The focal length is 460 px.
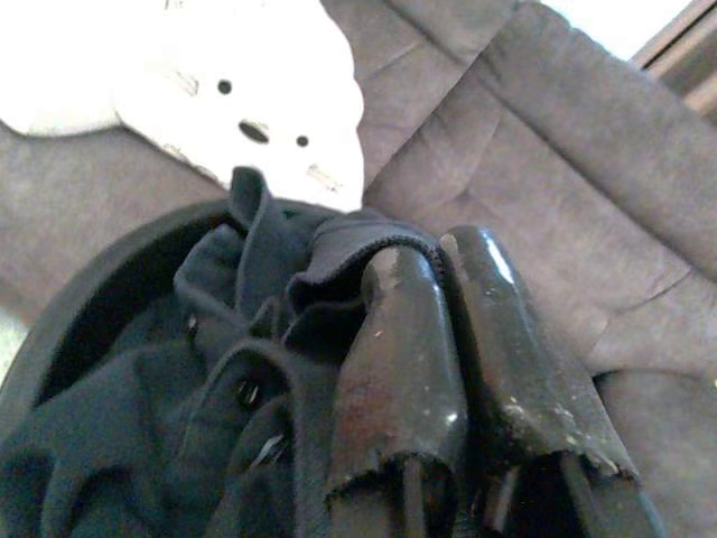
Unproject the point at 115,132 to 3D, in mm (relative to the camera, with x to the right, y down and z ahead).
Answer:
(-320, -165, 592)

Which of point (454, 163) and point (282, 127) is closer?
point (282, 127)

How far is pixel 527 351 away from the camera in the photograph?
0.061 m

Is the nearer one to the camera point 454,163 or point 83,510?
point 83,510

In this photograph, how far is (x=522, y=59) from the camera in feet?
2.849

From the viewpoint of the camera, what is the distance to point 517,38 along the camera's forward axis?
868 mm

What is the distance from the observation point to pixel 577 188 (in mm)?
898

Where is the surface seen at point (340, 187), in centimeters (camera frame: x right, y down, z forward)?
(-3.0, -10.3, 65.3)

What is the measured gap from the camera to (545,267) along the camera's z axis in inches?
35.99

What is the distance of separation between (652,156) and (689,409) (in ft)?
1.649

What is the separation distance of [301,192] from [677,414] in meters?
0.837

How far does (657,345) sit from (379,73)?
792mm

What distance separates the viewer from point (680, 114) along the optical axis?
0.874 meters

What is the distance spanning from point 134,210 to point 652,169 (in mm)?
906

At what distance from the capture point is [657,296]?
92.8 centimetres

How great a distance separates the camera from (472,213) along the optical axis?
0.901 meters

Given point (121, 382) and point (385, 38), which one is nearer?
point (121, 382)
